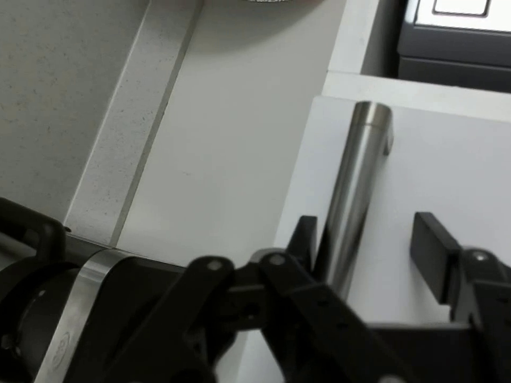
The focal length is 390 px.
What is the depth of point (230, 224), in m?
0.675
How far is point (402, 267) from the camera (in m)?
0.182
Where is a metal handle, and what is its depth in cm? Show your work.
Pixel: (354, 186)
Edges: (332, 193), (369, 203)
Size in the image = √((369 - 332)² + (203 - 193)²) = 38 px
Real size ≈ 1.7 cm
Depth = focal length · real size / size in the image = 390 · 1.7 / 38 = 17.4 cm
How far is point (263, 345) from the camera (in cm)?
19.3
